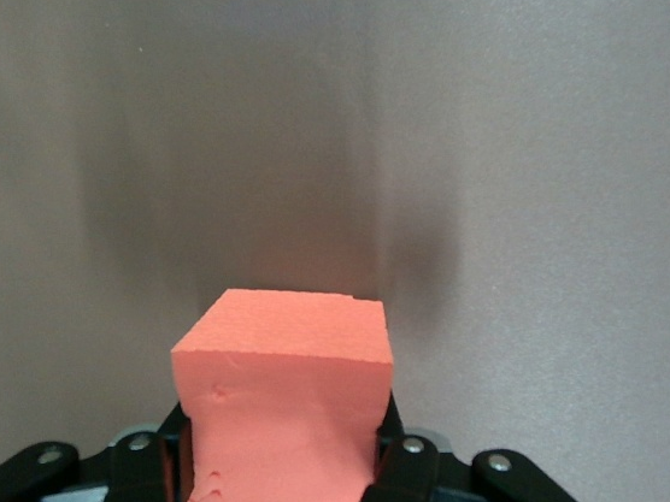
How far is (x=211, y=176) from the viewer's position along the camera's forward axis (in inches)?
6.99

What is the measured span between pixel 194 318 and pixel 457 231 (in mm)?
109

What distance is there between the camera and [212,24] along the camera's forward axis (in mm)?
167

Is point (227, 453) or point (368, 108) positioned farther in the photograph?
point (368, 108)

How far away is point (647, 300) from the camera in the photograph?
0.158 meters

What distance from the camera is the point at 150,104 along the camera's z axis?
17.7 cm

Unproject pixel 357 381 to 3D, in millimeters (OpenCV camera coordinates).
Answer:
(6, 34, 122)

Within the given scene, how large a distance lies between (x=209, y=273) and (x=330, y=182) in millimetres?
61

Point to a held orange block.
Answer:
(282,406)

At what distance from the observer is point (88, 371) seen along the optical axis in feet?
0.669

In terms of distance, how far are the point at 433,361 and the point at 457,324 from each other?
0.056 feet

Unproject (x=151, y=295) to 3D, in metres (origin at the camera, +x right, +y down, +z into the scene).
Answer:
(-0.076, 0.018, 0.192)

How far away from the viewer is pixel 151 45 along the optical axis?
172 millimetres

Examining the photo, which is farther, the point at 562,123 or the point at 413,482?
the point at 562,123

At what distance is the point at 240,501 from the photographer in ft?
0.425

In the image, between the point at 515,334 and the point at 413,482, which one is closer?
the point at 413,482

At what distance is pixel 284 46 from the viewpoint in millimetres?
164

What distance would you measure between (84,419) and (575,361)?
0.206 meters
